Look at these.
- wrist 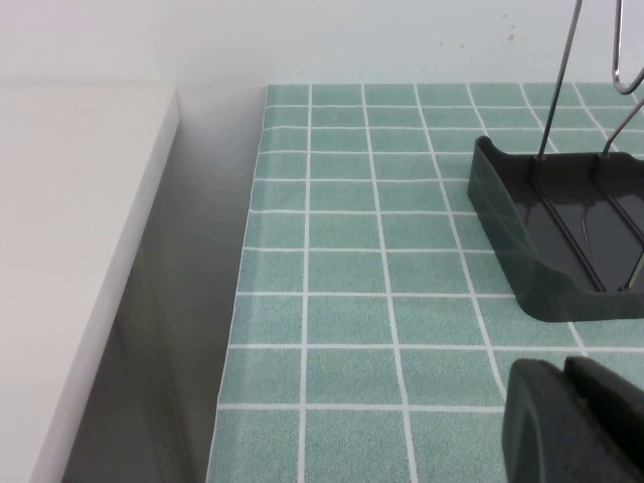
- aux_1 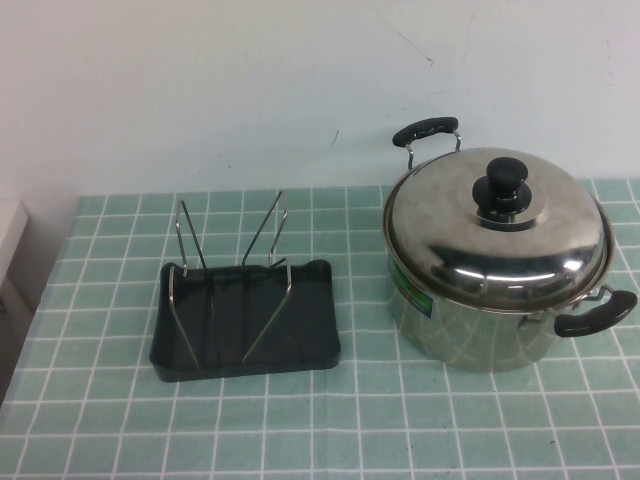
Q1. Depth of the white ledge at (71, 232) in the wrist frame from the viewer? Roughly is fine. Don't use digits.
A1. forty-one centimetres

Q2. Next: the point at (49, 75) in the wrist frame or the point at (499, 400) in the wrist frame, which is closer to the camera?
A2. the point at (499, 400) in the wrist frame

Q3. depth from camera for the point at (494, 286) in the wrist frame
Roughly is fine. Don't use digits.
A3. thirty-eight centimetres

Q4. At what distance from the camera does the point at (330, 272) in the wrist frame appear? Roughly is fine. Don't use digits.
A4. thirty-eight centimetres

